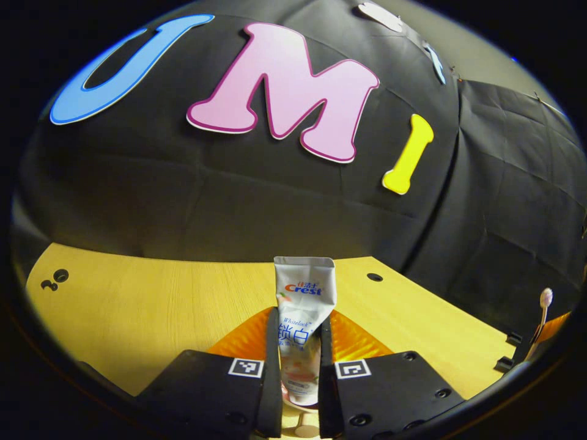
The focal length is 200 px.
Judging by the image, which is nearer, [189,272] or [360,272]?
[189,272]

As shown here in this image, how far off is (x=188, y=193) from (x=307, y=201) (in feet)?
0.843

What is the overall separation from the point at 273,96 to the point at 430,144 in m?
0.577

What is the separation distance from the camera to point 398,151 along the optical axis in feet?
1.587

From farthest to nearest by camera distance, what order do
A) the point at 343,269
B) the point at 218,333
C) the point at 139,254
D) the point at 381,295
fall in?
the point at 343,269
the point at 381,295
the point at 139,254
the point at 218,333

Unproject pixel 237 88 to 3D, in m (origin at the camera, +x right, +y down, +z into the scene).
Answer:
(-0.100, -0.260, 0.257)

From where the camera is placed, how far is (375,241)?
2.088ft

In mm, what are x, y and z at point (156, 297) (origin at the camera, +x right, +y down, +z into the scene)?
(-245, 154, 259)

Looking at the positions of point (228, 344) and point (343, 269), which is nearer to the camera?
point (228, 344)

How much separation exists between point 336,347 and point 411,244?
0.825 metres

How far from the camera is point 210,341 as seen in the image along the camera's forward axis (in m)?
0.215

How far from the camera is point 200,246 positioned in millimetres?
393

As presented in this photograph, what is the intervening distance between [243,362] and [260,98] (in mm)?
390

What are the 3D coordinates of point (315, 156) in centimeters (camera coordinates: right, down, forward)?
(4.5, -15.3, 39.2)

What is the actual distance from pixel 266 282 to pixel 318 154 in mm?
333

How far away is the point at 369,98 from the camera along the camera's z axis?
1.191ft

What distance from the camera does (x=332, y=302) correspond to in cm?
11.6

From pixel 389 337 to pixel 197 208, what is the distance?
476 mm

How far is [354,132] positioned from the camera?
395mm

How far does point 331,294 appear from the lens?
0.385 feet

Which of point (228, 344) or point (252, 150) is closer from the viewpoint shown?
point (228, 344)

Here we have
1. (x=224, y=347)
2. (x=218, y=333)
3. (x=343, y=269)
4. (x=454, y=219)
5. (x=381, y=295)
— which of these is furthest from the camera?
(x=454, y=219)

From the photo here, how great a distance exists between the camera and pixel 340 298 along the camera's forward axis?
0.404m
